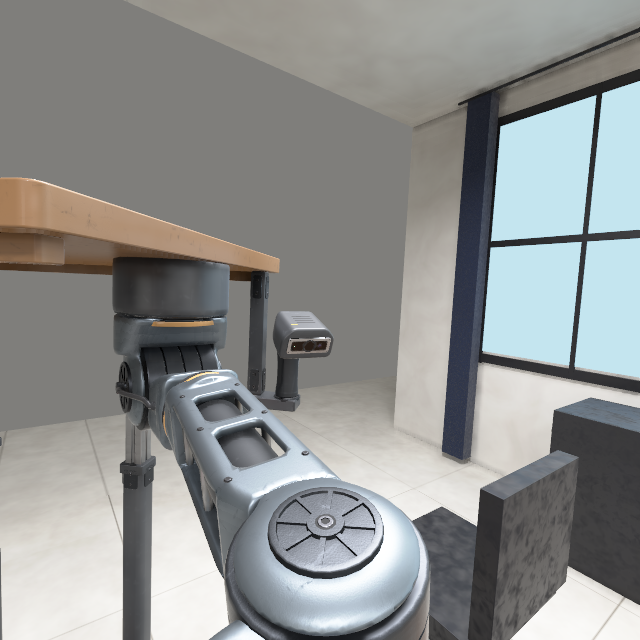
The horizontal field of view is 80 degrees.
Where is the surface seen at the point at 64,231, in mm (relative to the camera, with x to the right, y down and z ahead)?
(-169, -59, 250)

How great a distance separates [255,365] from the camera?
2.390 ft

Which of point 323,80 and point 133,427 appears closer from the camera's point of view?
point 133,427

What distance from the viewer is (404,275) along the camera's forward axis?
12.273 feet

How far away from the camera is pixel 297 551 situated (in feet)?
0.574

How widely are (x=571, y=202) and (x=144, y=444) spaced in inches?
114.10

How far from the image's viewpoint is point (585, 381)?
248.4cm

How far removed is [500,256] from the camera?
9.657 ft

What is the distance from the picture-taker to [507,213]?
2896mm

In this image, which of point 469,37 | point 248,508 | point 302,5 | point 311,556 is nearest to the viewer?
point 311,556

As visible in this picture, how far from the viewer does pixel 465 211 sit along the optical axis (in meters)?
3.041

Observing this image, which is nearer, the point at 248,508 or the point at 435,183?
the point at 248,508

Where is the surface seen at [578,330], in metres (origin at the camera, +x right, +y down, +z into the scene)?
(1.724, 0.070, 2.520)

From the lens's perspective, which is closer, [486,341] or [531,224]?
[531,224]

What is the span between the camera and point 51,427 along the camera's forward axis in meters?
3.497

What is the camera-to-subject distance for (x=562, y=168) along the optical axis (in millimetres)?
2587

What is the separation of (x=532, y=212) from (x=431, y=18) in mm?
1432

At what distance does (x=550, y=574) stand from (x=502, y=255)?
7.673ft

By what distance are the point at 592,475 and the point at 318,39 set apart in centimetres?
296.6

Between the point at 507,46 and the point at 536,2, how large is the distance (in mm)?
369

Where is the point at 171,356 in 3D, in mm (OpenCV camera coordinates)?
(-194, 48, 495)

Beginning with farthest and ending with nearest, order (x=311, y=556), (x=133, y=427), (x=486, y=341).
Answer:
(x=486, y=341), (x=133, y=427), (x=311, y=556)

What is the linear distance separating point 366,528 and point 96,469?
3.221 metres
